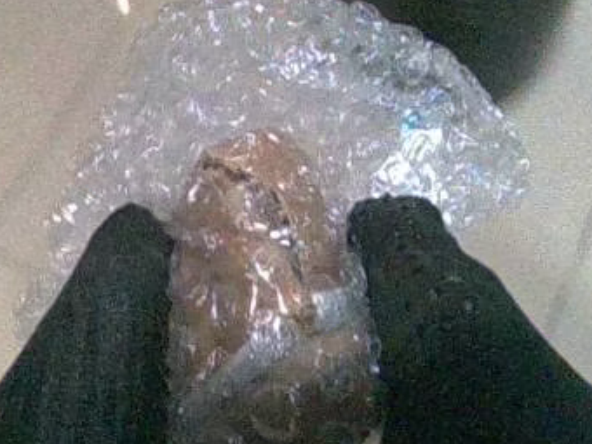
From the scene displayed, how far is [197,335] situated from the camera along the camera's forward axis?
0.273 ft

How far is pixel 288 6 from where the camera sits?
13.3 cm

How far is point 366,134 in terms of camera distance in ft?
0.390

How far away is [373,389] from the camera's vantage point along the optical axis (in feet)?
0.272

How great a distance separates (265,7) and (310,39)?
11 mm

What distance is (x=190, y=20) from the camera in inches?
5.22

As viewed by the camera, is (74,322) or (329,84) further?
(329,84)

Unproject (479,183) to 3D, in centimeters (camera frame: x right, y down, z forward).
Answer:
(3.1, -0.7, 12.7)

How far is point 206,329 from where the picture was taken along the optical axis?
0.083 m

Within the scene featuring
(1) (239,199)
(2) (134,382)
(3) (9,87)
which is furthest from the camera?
(3) (9,87)

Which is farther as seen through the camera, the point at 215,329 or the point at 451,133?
the point at 451,133

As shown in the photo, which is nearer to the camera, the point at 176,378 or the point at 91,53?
the point at 176,378

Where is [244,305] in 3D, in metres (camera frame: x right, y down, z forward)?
(-0.006, 0.010, 0.083)

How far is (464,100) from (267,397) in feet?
0.239

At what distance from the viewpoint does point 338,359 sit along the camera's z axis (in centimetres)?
8.2

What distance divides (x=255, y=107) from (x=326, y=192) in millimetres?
22

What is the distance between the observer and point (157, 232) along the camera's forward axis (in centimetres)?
9.1

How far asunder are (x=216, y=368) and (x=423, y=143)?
0.197 feet

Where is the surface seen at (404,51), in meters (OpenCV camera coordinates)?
(0.020, -0.031, 0.132)

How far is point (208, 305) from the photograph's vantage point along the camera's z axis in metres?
0.084

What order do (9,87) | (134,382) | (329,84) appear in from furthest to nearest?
(9,87)
(329,84)
(134,382)

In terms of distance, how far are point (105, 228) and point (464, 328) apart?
0.147 feet
